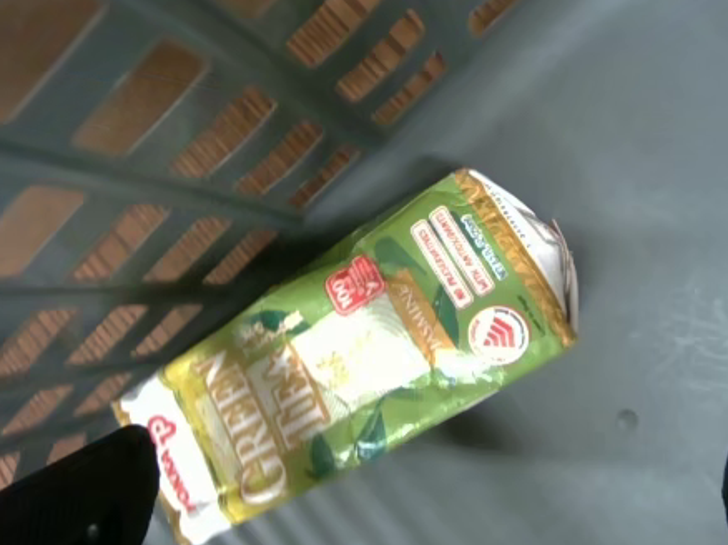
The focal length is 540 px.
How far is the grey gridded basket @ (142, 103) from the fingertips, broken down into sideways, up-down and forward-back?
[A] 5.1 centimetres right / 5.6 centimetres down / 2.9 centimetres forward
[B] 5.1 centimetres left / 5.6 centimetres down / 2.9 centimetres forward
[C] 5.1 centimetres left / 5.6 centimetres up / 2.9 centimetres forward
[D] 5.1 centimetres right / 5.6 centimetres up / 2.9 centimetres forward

[C] 5.1 centimetres left / 5.6 centimetres up / 2.9 centimetres forward

